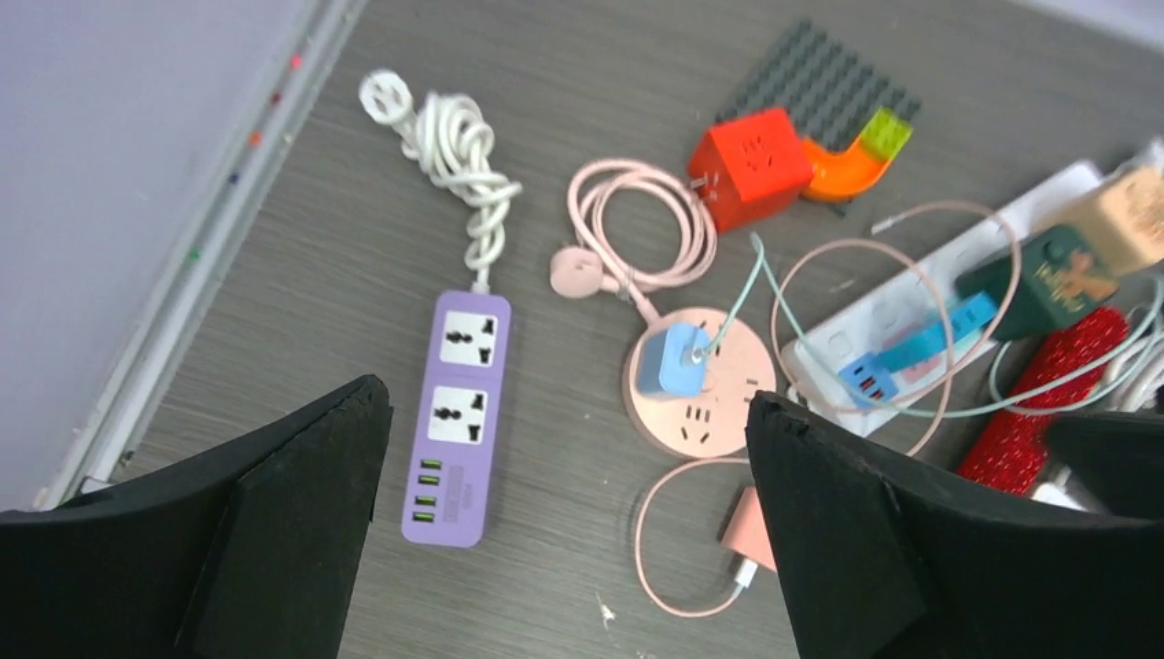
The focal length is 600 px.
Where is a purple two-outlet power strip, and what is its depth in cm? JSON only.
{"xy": [455, 445], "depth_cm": 36.8}
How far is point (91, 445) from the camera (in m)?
0.398
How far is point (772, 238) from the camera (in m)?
0.457
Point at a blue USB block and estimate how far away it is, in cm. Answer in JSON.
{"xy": [673, 374], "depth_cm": 34.4}
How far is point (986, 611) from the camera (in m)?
0.064
